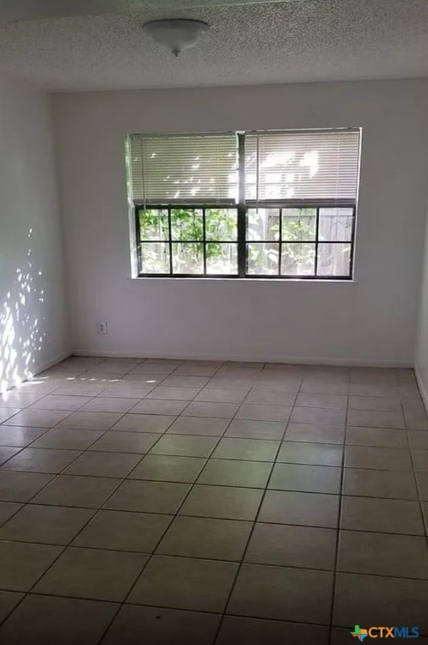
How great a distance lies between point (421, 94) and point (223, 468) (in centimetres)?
337

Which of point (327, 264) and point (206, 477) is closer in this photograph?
point (206, 477)

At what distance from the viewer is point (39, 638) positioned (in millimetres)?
1781

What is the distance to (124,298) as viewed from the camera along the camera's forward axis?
5156mm

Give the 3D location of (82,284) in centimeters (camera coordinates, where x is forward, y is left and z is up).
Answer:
(521, 126, 36)

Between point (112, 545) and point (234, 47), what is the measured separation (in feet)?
9.74

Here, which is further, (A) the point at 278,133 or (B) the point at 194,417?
(A) the point at 278,133

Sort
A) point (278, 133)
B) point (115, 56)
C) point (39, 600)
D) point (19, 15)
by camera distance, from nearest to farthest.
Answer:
1. point (39, 600)
2. point (19, 15)
3. point (115, 56)
4. point (278, 133)

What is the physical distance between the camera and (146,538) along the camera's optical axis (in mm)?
2331

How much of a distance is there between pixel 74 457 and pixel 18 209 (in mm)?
2281

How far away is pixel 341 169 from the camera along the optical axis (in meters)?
4.61

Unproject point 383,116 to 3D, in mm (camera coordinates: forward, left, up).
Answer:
(4448, -1383, 1681)

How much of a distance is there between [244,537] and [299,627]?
54 cm

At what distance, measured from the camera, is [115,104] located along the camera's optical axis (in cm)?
480

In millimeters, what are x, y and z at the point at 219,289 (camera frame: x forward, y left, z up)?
(4985, -51, 298)

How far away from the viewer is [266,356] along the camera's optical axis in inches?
198

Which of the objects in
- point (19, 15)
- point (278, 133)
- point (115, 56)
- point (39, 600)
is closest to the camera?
point (39, 600)

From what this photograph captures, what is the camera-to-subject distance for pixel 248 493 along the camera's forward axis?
105 inches

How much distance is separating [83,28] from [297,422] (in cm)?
268

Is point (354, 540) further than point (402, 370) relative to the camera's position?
No

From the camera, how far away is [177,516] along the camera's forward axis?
2487mm

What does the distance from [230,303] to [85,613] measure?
11.1 ft

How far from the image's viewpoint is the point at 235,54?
3607 mm
